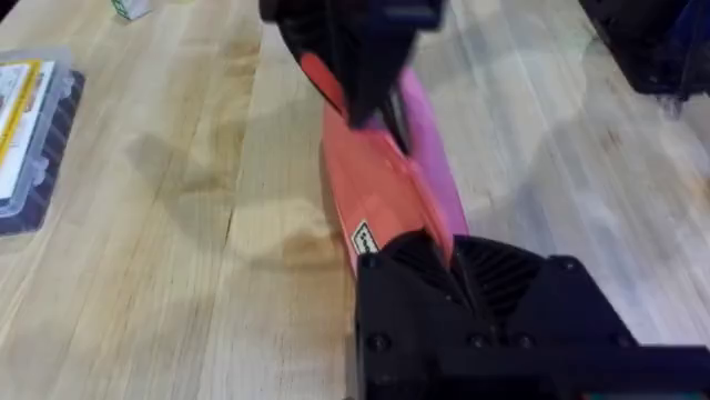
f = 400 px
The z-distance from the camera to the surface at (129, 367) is 26 cm.
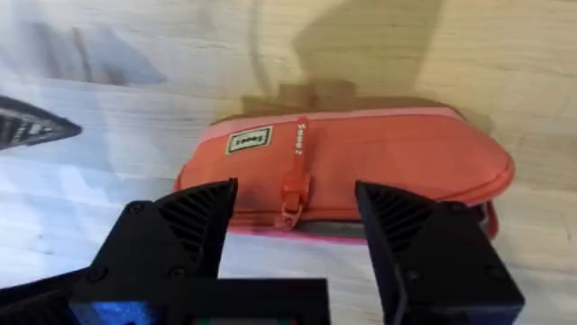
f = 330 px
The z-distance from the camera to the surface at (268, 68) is 26 cm.
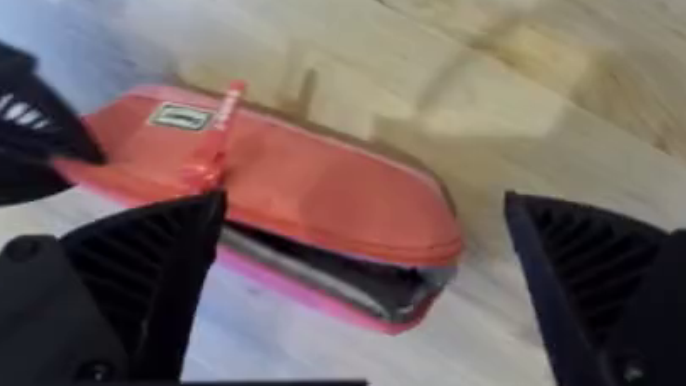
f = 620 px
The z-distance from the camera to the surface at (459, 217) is 38 cm.
